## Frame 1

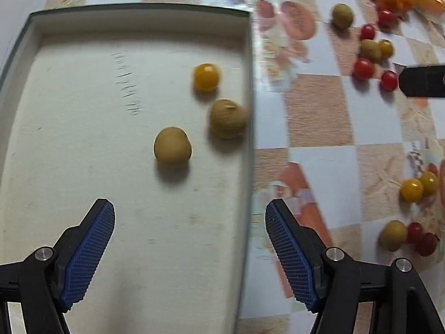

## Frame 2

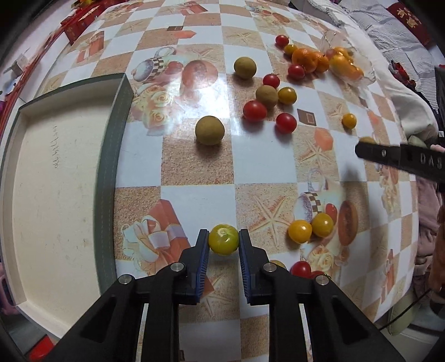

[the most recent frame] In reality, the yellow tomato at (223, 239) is 2.1 cm wide.
